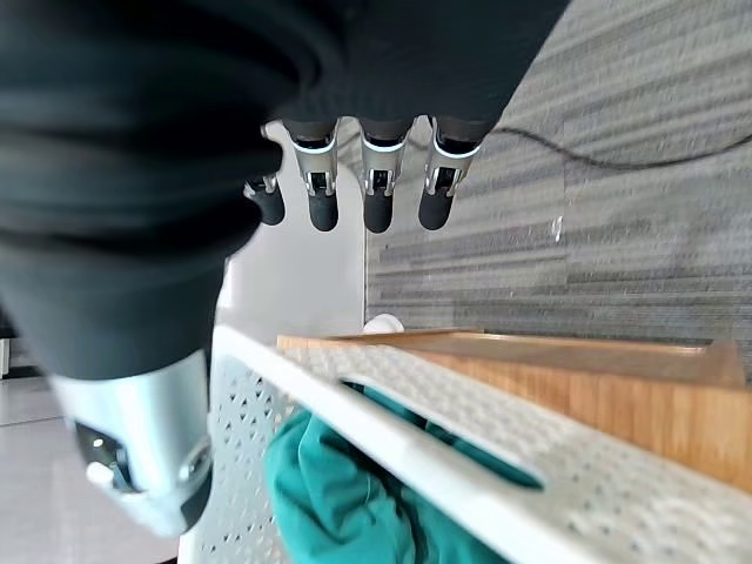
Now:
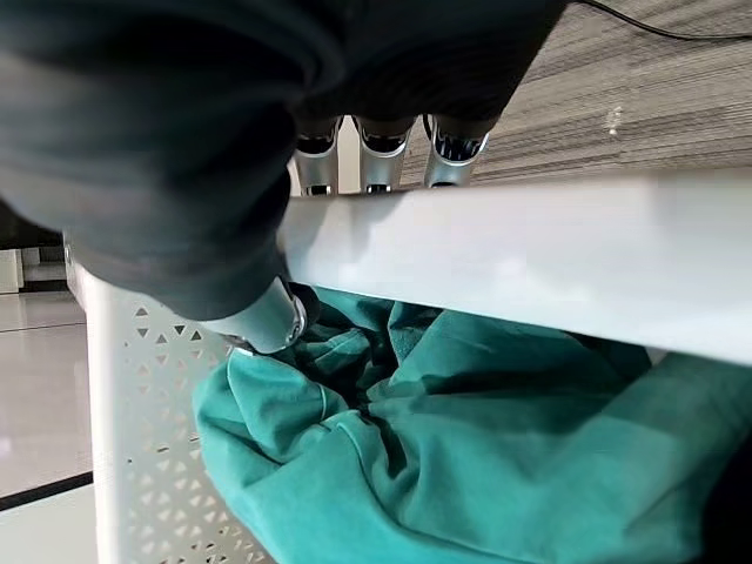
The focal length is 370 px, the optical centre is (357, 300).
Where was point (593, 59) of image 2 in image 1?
[535, 178]
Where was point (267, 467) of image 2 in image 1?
out of view
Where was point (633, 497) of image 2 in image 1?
out of view
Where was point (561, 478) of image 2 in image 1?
out of view
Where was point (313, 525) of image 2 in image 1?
out of view
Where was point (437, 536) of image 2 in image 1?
out of view
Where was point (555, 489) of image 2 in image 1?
out of view
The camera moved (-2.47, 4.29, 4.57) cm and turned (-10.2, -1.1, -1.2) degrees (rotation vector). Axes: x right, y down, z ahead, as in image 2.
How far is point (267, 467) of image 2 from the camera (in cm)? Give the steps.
In image 1: out of view, so can't triangulate
Depth by eye ≈ 12.7 cm
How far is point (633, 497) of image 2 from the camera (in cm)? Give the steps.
In image 1: out of view, so can't triangulate
Depth by eye ≈ 9.2 cm
